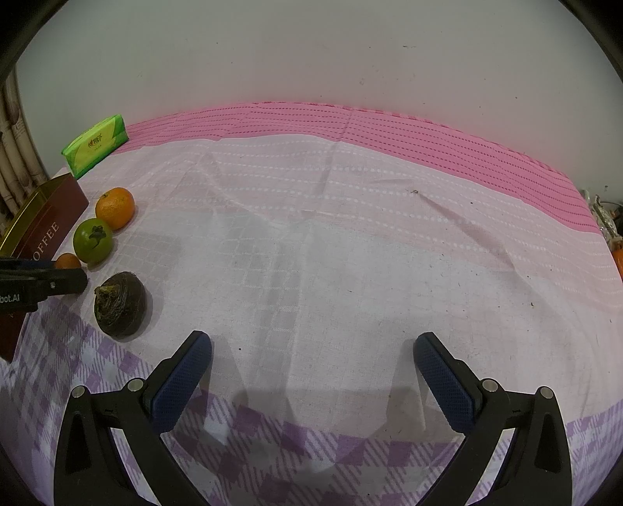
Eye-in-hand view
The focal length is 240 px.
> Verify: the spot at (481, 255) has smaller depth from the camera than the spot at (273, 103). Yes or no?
Yes
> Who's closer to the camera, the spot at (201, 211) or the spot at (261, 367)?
The spot at (261, 367)
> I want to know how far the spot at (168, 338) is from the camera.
Approximately 111 millimetres
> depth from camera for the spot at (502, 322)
Approximately 114 millimetres
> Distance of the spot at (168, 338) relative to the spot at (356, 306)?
Approximately 105 millimetres
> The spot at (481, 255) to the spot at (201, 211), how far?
Approximately 215 millimetres
